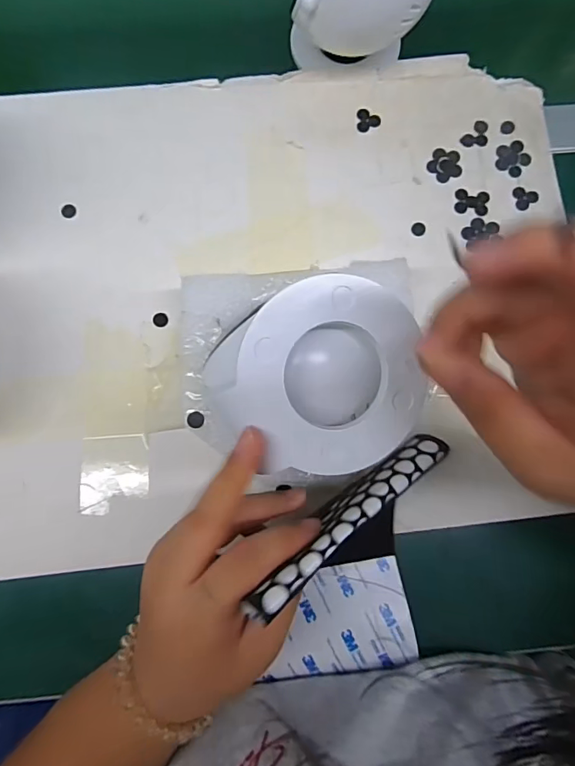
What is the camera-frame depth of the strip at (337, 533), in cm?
21.0
